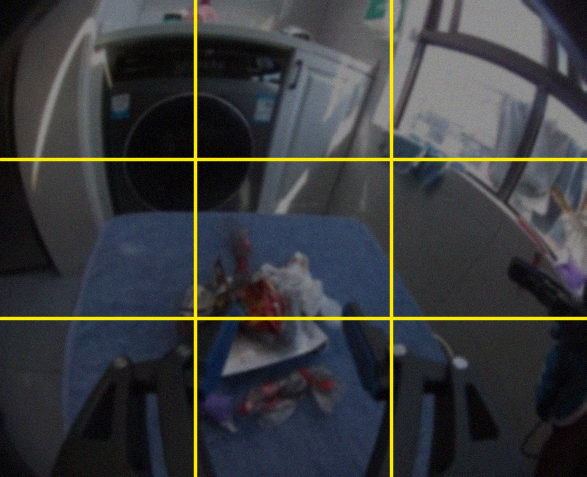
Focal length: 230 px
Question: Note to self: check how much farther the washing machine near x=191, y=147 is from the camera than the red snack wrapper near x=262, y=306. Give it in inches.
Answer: 17.3

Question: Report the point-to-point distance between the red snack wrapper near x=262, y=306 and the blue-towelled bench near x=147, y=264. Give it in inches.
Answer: 8.6

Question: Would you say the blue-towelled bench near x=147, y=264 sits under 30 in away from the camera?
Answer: yes

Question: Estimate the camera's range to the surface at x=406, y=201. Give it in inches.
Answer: 30.8

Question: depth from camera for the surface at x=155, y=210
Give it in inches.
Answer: 29.3

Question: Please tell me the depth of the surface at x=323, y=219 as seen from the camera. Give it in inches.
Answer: 20.2

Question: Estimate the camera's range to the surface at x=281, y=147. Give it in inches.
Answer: 34.2

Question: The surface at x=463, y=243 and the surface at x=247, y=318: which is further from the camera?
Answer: surface at x=463, y=243

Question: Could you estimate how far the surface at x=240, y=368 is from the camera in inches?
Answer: 8.2

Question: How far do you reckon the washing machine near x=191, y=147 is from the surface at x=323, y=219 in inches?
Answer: 20.4

